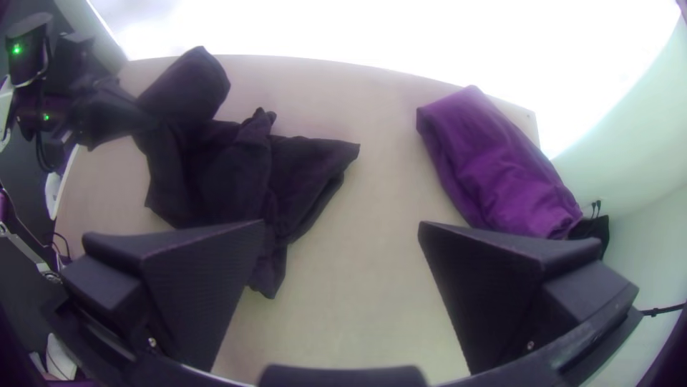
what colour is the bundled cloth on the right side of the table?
It's purple.
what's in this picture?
A wrist camera looks past its open gripper jaws at a pale table with a crumpled cloth item and a bundled one on it, and another robot gripper or arm at the left.
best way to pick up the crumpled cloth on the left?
Pinch a raised fold and lift slowly.
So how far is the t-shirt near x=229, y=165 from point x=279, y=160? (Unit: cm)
7.2cm.
